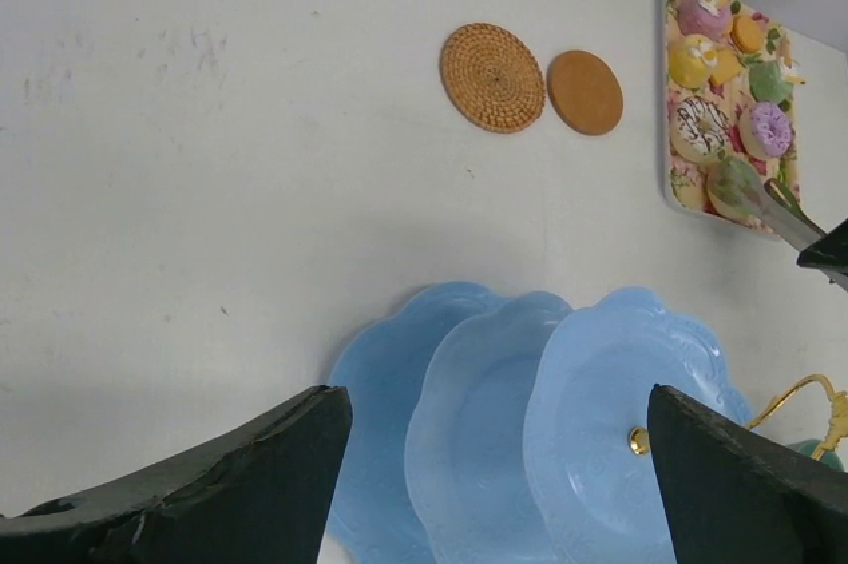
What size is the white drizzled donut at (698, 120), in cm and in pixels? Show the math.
Physical size ≈ 7.0 cm
Edge pixels: (699, 96), (699, 162)
Size in pixels = 162 − 96 = 66 px
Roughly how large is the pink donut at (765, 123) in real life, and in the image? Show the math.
Physical size ≈ 6.6 cm
Edge pixels: (766, 102), (766, 159)
Size in pixels = 159 − 102 = 57 px
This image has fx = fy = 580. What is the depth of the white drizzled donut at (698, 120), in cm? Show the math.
Distance = focal length × physical size / size in pixels = 580 × 7.0 / 66 = 61.5 cm
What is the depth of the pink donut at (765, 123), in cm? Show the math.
Distance = focal length × physical size / size in pixels = 580 × 6.6 / 57 = 67.2 cm
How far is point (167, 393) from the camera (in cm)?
37.2
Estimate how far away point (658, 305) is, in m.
0.306
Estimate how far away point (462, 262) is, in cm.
48.6
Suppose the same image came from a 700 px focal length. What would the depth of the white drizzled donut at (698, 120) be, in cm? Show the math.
Distance = focal length × physical size / size in pixels = 700 × 7.0 / 66 = 74.2 cm
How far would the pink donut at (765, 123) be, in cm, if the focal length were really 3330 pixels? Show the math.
Distance = focal length × physical size / size in pixels = 3330 × 6.6 / 57 = 385.6 cm
